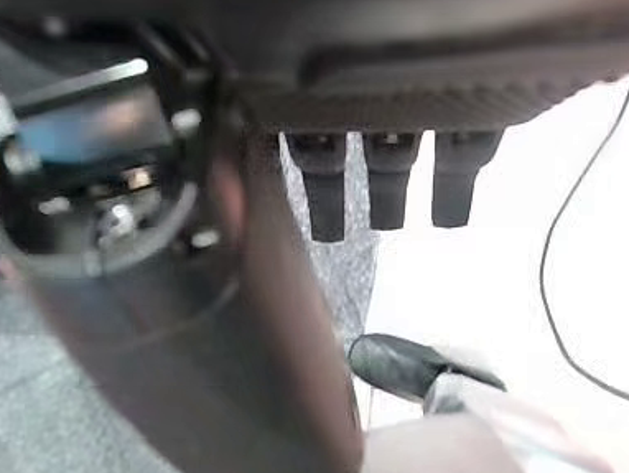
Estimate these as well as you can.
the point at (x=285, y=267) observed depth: 2.9 in
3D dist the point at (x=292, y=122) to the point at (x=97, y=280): 1.3 in
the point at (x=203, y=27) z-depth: 2.1 in
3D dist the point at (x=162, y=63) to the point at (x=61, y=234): 0.9 in
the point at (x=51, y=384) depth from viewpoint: 9.2 in
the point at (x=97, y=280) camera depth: 2.2 in
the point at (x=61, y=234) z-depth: 2.3 in
